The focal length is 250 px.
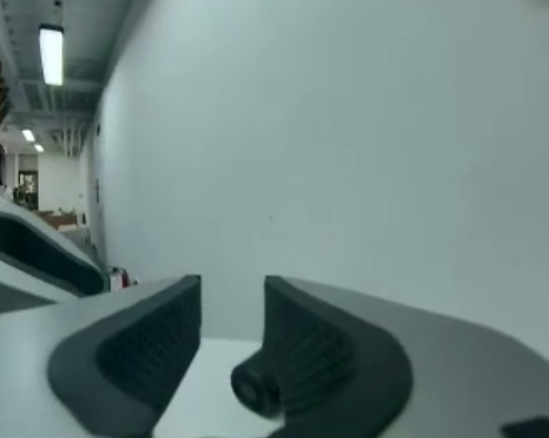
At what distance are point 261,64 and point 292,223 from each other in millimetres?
368

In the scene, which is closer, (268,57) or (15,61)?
(268,57)

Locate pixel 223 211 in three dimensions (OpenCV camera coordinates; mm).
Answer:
(-144, -18, 719)

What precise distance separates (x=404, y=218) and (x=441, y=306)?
139mm

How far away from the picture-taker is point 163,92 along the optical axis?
3.159 ft

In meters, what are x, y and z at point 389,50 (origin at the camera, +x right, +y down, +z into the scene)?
(0.187, -0.241, 0.320)

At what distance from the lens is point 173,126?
3.000 feet

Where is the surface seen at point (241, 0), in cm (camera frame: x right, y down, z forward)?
(-6.9, -58.0, 51.2)

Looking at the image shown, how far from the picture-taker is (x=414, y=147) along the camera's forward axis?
0.34 meters

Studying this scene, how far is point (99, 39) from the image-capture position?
1.77 meters

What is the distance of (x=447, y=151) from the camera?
12.10 inches

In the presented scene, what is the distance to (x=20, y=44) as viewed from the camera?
1421mm

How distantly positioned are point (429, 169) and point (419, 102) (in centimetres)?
9.4

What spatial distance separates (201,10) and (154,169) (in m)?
0.76

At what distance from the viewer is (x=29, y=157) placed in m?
3.07

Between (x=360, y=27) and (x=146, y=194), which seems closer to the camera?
(x=360, y=27)

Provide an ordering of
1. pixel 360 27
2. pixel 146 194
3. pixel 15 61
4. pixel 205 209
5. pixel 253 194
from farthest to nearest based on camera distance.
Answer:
pixel 15 61, pixel 146 194, pixel 205 209, pixel 253 194, pixel 360 27

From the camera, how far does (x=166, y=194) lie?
1040mm

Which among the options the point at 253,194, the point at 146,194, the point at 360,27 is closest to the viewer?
the point at 360,27

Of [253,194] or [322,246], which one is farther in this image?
[253,194]

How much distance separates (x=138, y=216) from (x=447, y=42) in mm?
1601

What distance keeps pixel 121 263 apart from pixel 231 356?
1.98 m

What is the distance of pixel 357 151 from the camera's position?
40.3 centimetres
